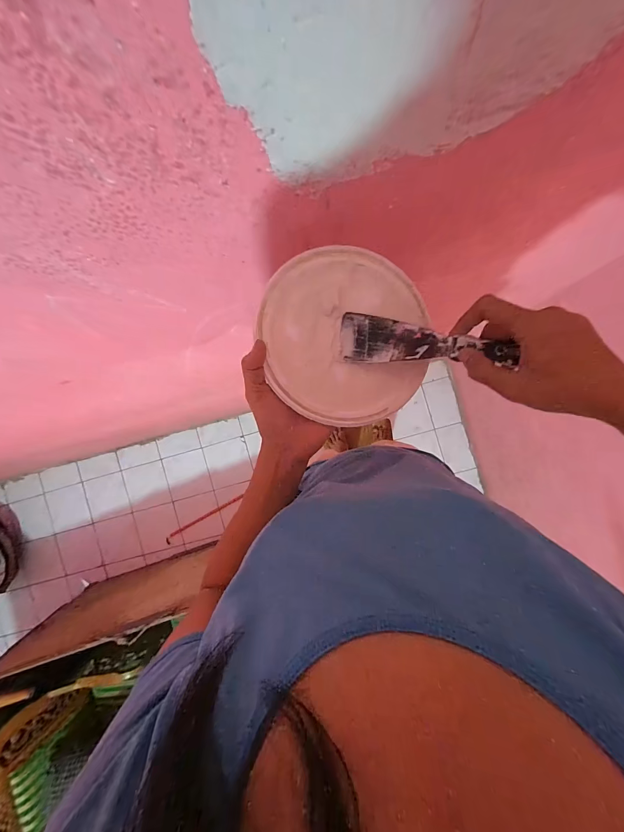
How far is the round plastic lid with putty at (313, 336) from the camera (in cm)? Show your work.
Edges: (339, 245), (339, 427)
Real span across the line of sight ≈ 18.3 cm
Span in the image = 427 − 245 = 182 px
Focal length ≈ 320 px
Depth = focal length × real span ÷ span in the image = 320 × 18.3 ÷ 182 = 32.2 cm
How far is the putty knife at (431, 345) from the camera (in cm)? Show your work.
Edges: (339, 335), (520, 354)
Real span across the line of sight ≈ 17.2 cm
Span in the image = √((520 − 339)² + (354 − 335)²) = 182 px
Depth = focal length × real span ÷ span in the image = 320 × 17.2 ÷ 182 = 30.2 cm
